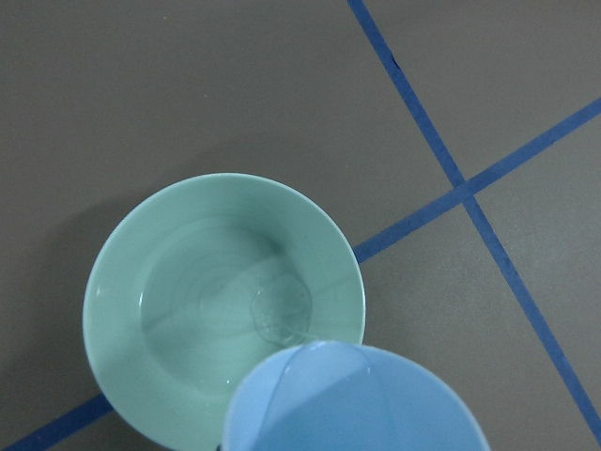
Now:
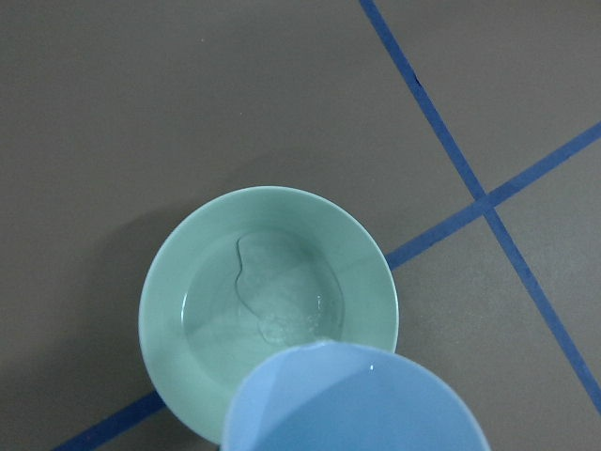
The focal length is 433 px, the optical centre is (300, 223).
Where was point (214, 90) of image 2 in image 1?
[175, 70]
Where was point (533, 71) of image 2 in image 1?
[517, 51]
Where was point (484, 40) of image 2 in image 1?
[466, 18]
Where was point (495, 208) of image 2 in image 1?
[474, 195]
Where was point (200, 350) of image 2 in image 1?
[159, 348]
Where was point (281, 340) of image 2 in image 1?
[247, 337]
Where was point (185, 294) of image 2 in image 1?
[142, 288]
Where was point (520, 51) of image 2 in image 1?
[504, 29]
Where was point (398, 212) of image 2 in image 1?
[372, 200]
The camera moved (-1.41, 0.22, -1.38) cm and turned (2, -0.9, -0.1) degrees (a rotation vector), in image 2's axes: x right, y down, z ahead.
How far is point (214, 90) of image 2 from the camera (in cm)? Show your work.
Same point in image 1: (175, 70)
Lens distortion: small
Corrected for the turn = (175, 70) rotated by (-2, 0.9, 0.1) degrees = (184, 87)
Disparity in x = 184 - 214 = -30 px
Pixels from centre = 184 - 300 = -116 px
Depth = (focal length * move right - pixels from centre * move ahead) / disparity = (433 * (-1.41) - (-116) * (-1.38)) / (-30) = (-610.53 - 160.08) / (-30) = -770.61 / (-30) = 25.7 cm
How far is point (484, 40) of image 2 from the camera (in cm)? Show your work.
Same point in image 1: (466, 18)
Lens distortion: small
Corrected for the turn = (466, 18) rotated by (-2, 0.9, 0.1) degrees = (472, 35)
Disparity in x = 472 - 484 = -12 px
Pixels from centre = 472 - 300 = 172 px
Depth = (focal length * move right - pixels from centre * move ahead) / disparity = (433 * (-1.41) - 172 * (-1.38)) / (-12) = (-610.53 - (-237.36)) / (-12) = -373.17 / (-12) = 31.1 cm
